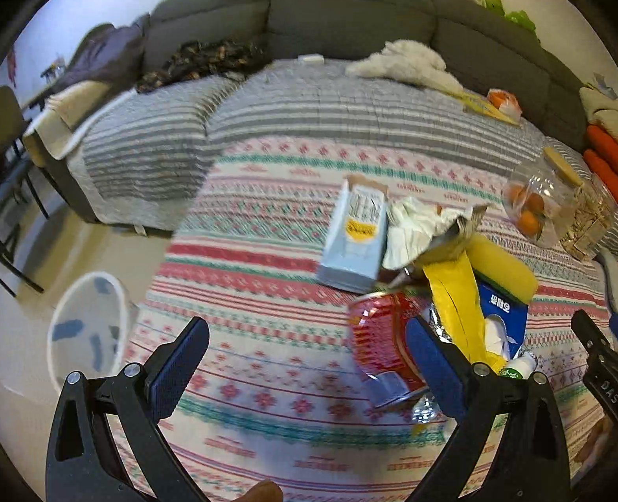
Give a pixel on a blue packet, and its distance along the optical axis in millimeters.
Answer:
[501,310], 176 millimeters

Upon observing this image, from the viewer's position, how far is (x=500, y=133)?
32.4 cm

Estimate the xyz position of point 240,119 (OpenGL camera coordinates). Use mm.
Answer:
(-115, 223, -357)

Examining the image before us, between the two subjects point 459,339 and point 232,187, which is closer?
point 459,339

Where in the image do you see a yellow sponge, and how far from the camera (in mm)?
[501,263], 176 mm

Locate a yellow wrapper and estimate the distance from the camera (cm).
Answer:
(455, 306), 15.7 cm

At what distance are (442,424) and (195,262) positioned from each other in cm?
27.4

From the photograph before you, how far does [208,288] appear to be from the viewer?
21.0cm

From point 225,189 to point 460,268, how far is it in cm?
27.4

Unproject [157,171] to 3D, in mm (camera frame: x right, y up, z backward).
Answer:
(-322, 171, -424)

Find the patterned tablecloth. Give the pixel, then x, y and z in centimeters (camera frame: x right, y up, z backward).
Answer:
(269,231), at (-4.1, 2.0, -25.0)

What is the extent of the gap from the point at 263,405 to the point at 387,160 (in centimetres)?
32.7

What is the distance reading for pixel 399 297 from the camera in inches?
6.41

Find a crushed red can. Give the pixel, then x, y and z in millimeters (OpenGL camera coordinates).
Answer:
(381, 341), at (50, -61, -152)

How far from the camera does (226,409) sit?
0.489 ft

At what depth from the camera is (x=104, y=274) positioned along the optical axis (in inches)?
8.85

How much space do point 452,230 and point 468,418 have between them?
0.454ft

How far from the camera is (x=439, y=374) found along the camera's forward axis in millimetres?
73

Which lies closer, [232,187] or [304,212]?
[304,212]

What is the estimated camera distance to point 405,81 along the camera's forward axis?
42.8cm

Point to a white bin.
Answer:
(88, 330)

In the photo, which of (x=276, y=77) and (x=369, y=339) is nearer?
(x=369, y=339)

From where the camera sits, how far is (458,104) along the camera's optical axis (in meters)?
0.355
